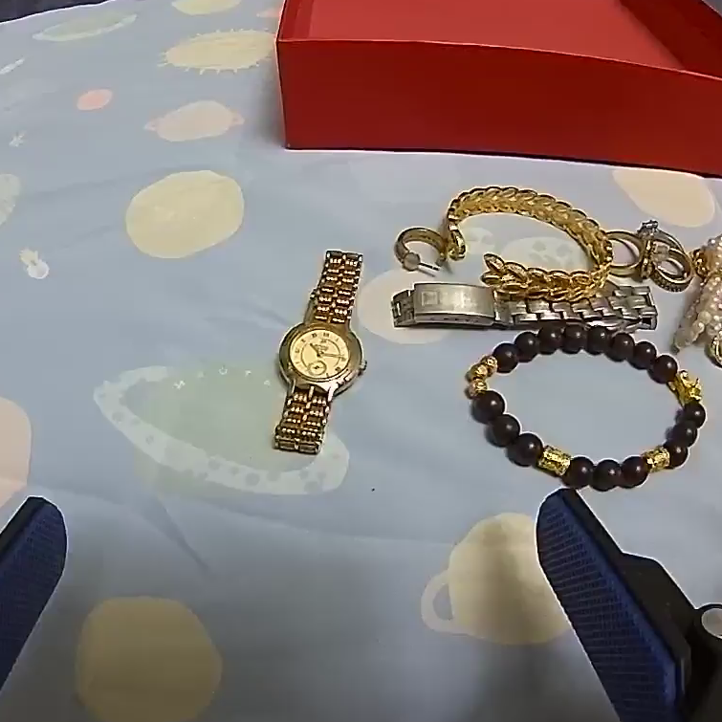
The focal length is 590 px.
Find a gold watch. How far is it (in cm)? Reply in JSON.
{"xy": [320, 349], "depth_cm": 16.3}
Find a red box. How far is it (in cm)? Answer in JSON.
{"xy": [384, 77], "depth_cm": 20.5}
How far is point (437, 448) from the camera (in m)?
0.15
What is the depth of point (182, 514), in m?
0.14
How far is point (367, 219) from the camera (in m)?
0.21
